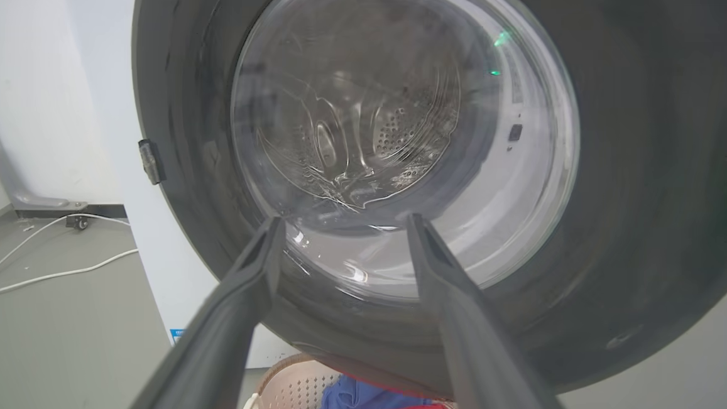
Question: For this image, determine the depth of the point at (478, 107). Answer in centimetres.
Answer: 38.3 centimetres

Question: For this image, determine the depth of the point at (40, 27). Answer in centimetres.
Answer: 69.7 centimetres

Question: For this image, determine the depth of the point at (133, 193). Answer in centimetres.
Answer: 35.8 centimetres

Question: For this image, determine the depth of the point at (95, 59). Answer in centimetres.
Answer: 28.5 centimetres

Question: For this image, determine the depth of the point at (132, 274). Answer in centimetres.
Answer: 78.2 centimetres

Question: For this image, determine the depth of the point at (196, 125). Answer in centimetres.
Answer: 31.1 centimetres

